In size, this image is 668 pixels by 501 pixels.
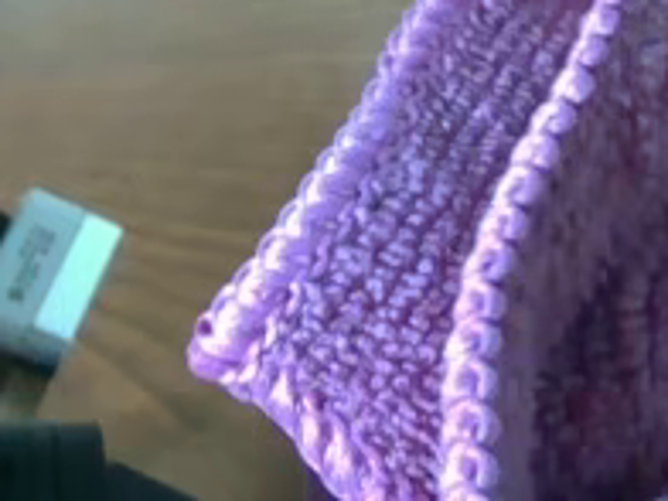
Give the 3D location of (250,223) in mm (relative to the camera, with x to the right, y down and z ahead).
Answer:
(-27, -9, 380)

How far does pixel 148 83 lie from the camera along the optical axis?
1.527ft

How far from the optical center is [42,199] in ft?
0.846

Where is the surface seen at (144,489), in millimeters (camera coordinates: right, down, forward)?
(-37, 48, 230)

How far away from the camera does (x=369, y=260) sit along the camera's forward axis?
114 millimetres

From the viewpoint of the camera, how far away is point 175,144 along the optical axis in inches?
17.05

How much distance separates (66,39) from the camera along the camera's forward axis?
535 millimetres

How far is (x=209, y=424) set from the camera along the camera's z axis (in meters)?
0.348

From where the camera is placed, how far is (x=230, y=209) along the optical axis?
1.284 ft

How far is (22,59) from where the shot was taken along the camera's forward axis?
0.559 meters

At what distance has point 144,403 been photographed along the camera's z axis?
0.372 meters
